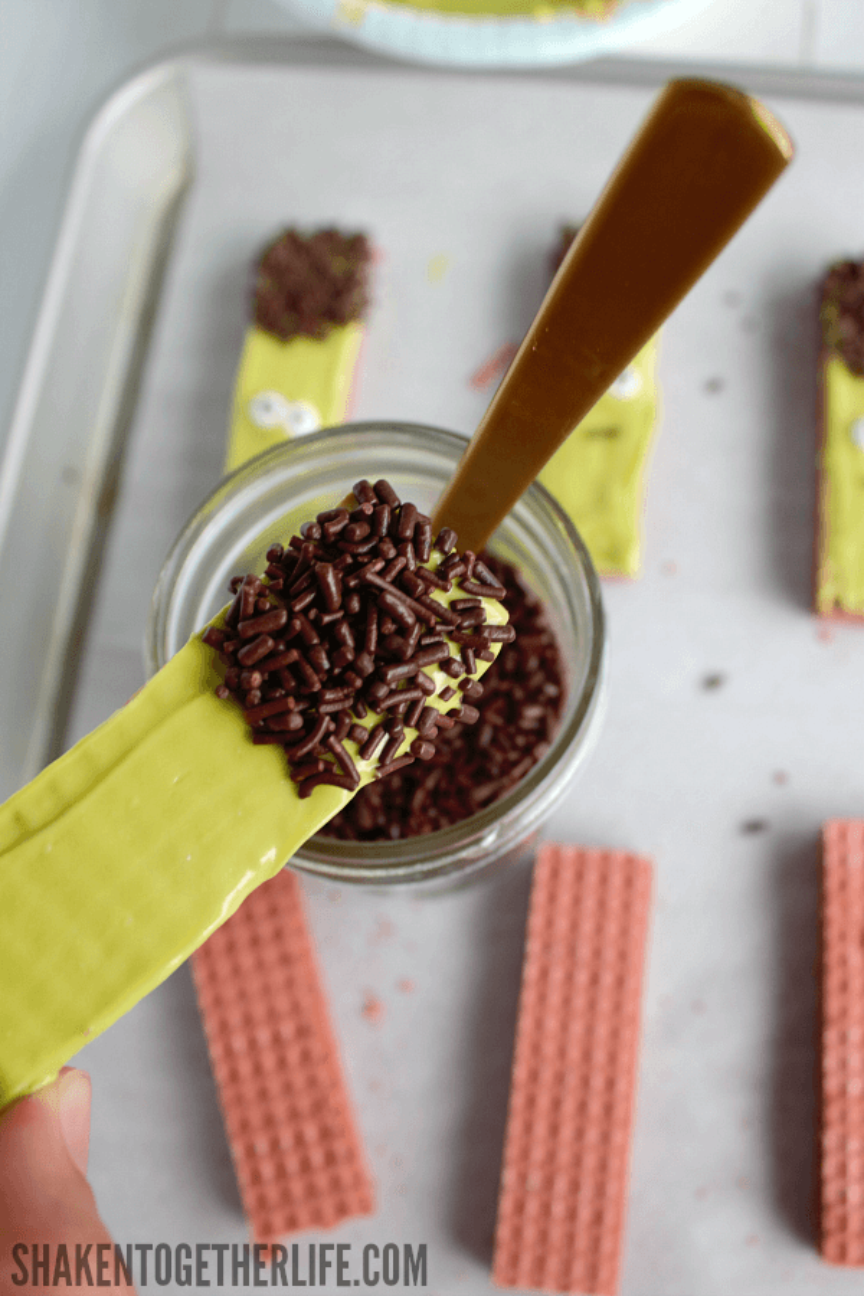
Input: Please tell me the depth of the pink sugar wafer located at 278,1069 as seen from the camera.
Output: about 28.6 centimetres
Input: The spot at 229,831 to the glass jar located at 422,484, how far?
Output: about 9.3 centimetres
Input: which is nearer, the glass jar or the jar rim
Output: the jar rim
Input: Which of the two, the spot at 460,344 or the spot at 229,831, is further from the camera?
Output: the spot at 460,344
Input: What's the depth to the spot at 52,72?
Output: about 36.9 centimetres
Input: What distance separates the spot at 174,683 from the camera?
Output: about 21.0 centimetres
